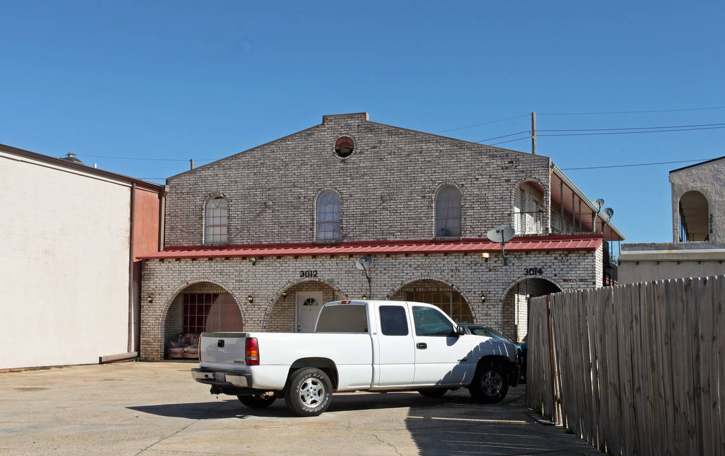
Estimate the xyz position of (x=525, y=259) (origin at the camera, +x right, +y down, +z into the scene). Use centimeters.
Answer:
(466, 90, 2133)

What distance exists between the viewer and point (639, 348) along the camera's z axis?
23.7 feet

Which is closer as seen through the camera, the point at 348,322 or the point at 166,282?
the point at 348,322

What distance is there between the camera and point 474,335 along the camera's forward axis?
13.5 metres

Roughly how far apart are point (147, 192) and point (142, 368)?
6706 millimetres

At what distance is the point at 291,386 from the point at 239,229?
49.8 ft

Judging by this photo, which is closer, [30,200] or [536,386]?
[536,386]

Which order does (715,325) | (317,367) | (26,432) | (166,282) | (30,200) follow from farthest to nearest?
(166,282) → (30,200) → (317,367) → (26,432) → (715,325)

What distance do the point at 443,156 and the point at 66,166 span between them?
1159 cm

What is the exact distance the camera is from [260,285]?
24203 mm

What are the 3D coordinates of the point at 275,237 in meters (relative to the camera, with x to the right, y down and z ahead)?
(-2.96, 0.31, 25.44)

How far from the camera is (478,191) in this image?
23.2 m

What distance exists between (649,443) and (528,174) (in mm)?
16191

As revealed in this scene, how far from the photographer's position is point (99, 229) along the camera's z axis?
77.3ft

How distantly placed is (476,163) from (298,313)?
7.93 m

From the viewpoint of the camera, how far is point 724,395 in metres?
5.70

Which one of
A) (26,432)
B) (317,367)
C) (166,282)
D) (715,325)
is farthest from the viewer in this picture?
(166,282)

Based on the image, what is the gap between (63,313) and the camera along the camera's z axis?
22.1 metres

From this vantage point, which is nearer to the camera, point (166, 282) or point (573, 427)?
point (573, 427)

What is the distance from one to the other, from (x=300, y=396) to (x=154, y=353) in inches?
594

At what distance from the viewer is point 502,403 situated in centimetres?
1376

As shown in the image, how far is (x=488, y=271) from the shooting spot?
2173 centimetres

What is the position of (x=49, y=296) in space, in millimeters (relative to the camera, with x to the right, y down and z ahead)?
(-9087, 1998, 21609)
